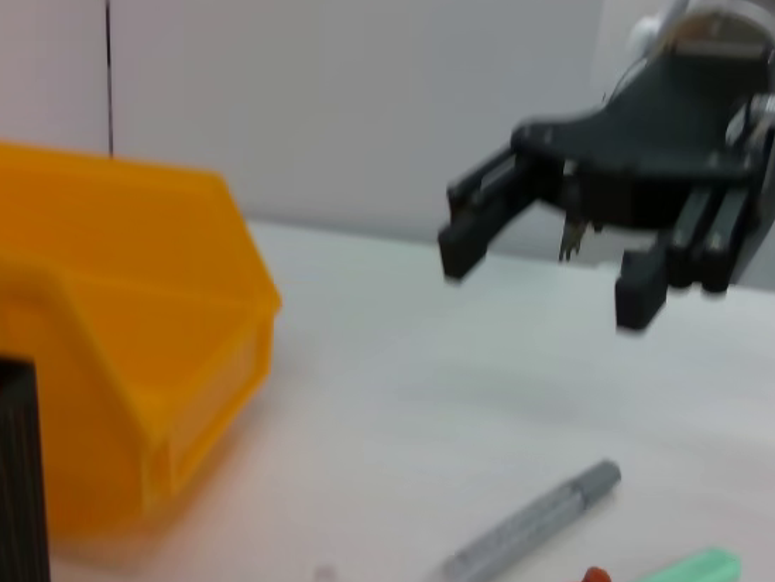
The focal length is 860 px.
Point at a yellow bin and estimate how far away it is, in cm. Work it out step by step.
Pixel: (112, 271)
Opposite edges: (51, 530), (104, 160)
Size in pixels = √((104 − 51)² + (530 − 160)²) = 374 px
Actual size ≈ 17.5 cm
Distance from the camera = focal length × actual size / size in pixels = 860 × 17.5 / 374 = 40.2 cm
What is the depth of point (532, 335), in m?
0.559
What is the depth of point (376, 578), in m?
0.334
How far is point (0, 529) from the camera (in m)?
0.240
